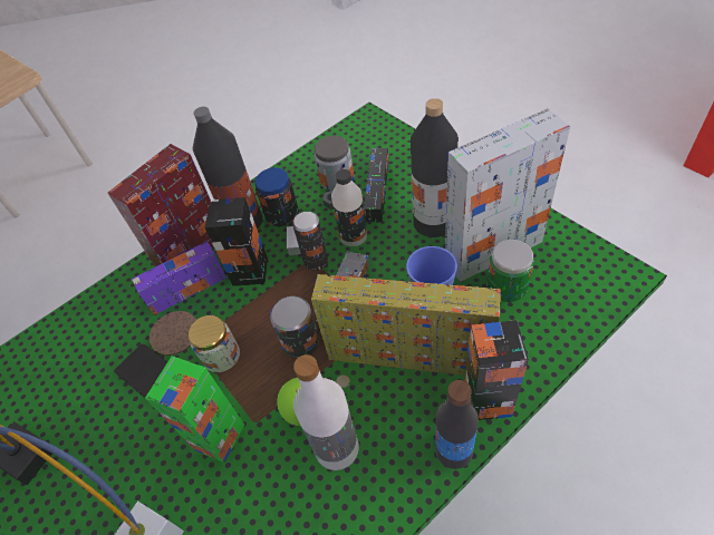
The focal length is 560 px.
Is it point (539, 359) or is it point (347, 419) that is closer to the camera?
point (347, 419)

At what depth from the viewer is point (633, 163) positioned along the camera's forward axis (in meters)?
2.168

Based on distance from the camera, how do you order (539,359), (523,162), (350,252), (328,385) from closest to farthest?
1. (328,385)
2. (523,162)
3. (539,359)
4. (350,252)

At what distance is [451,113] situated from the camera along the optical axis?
2.460 metres

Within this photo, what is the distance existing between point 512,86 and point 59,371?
85.27 inches

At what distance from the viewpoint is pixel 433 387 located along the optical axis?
100.4 centimetres

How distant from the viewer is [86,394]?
3.495 ft

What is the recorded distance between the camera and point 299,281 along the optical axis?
1176 millimetres

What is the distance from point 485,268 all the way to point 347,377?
35.8 cm

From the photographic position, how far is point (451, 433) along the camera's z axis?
80.4cm

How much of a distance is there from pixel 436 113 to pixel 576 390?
1.038 m

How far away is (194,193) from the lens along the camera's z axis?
1.143 m

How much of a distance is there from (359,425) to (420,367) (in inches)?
5.86

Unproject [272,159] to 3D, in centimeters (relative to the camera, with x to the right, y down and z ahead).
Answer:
(-36.2, -46.2, 240.2)

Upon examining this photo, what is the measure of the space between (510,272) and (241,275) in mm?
531

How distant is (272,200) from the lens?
1.201 metres

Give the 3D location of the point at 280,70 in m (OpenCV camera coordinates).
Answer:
(-0.382, -0.984, 2.801)

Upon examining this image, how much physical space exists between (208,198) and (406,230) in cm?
43.1

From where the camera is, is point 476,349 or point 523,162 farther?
point 523,162

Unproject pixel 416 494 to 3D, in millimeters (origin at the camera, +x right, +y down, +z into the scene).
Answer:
(94, 360, 897)

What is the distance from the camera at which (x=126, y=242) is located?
7.216ft

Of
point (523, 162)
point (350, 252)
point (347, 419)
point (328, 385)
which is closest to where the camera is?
point (328, 385)
